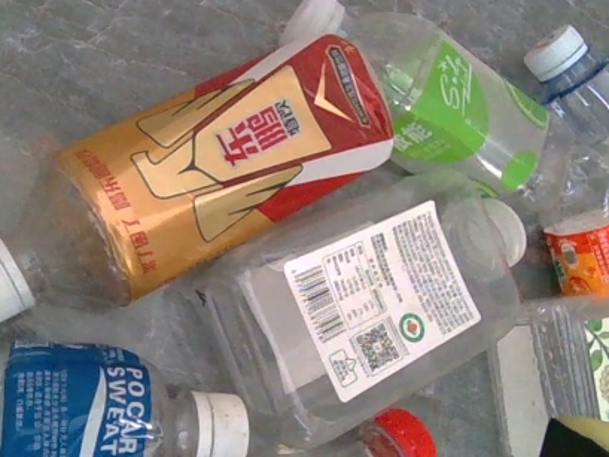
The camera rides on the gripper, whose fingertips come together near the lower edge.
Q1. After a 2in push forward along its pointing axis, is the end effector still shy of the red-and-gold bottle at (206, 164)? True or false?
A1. True

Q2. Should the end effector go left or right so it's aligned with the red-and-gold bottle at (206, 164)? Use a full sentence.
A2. With respect to the fingers, the red-and-gold bottle at (206, 164) is located on the left.

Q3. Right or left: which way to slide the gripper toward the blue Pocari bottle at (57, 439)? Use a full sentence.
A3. In this image, the blue Pocari bottle at (57, 439) sits on the gripper's left.

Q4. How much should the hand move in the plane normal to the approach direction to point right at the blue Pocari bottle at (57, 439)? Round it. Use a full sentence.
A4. In the gripper frame, pointing the fingers straight at the blue Pocari bottle at (57, 439) calls for a shift of 2in to the left and 3in down.

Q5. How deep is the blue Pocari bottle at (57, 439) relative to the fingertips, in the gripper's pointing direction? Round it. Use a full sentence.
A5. For the fingertips to be even with the blue Pocari bottle at (57, 439), the arm must advance 3in.

